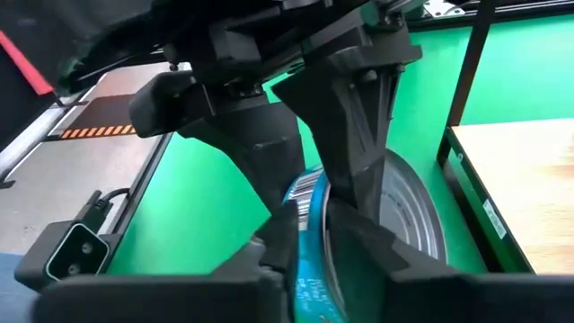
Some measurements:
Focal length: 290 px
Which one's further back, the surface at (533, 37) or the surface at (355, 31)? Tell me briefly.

The farther one is the surface at (533, 37).

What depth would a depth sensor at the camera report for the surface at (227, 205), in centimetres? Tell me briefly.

I'd estimate 29.5 centimetres.

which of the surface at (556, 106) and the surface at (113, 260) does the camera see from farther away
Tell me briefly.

Farther: the surface at (556, 106)

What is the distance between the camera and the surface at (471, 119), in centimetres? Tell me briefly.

The surface at (471, 119) sits about 32.7 centimetres away.

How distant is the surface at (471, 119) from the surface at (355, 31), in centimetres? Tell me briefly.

Estimated: 29.6 centimetres.

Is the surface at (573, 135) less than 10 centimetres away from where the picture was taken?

no

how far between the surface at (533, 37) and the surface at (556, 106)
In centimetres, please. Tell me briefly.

~18.6 centimetres

